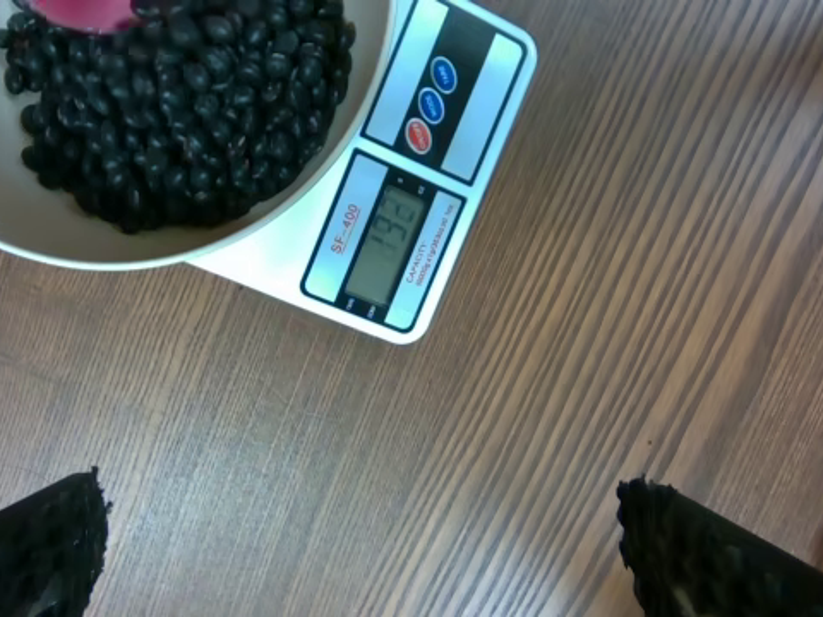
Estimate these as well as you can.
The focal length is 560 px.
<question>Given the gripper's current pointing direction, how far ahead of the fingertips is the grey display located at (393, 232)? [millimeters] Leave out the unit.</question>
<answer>171</answer>
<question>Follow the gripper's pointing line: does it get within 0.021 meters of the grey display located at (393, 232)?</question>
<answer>Yes</answer>
